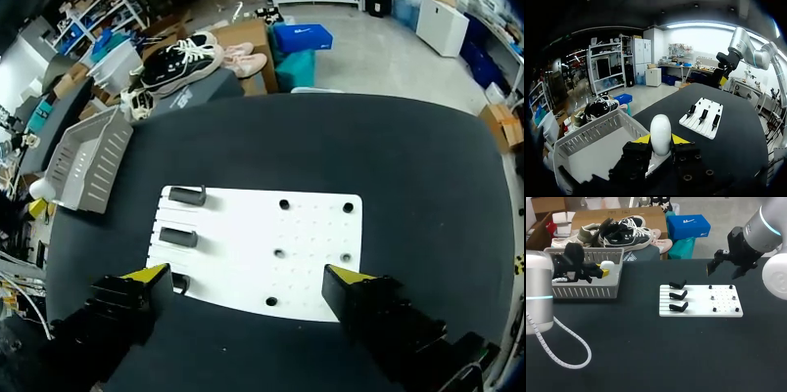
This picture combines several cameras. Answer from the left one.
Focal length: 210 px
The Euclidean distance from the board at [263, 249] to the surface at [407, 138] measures 0.280 metres.
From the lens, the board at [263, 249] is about 0.251 metres away.
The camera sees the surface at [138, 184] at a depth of 0.346 metres.
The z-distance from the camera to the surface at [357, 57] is 1.332 metres.
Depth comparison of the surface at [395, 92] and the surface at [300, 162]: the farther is the surface at [395, 92].
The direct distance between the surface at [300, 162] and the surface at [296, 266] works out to 0.142 metres.
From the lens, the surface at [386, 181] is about 0.250 metres away.
